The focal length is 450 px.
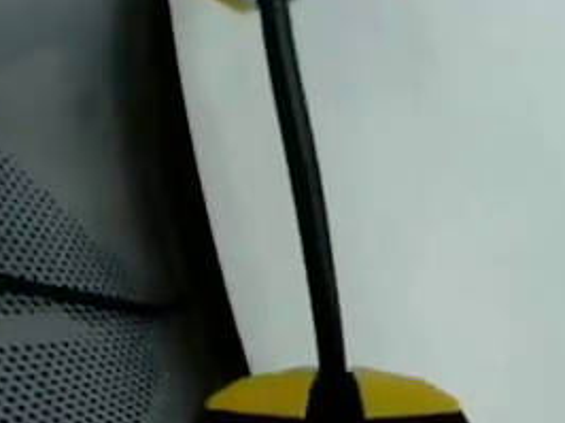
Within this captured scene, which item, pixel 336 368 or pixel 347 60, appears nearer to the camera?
pixel 336 368

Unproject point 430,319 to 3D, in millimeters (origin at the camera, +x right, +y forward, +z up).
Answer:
(59, 172, -45)

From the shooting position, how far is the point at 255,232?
0.593ft

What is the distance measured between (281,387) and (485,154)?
5.78 inches

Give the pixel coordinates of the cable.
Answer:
(300, 171)

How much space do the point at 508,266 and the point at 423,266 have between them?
4.0cm

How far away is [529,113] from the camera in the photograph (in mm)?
195

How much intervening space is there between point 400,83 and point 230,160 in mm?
86

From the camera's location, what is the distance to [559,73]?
0.662 feet

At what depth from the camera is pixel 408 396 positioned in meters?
0.092

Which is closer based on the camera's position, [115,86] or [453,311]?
[453,311]

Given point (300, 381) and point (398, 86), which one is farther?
point (398, 86)

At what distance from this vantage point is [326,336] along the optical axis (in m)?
0.106

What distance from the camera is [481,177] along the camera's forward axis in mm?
187

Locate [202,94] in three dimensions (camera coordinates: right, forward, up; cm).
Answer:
(-3.7, 19.5, 5.2)

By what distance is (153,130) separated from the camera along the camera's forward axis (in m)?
0.198

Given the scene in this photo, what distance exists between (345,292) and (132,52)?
0.151 meters

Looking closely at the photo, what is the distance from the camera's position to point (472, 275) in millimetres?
176
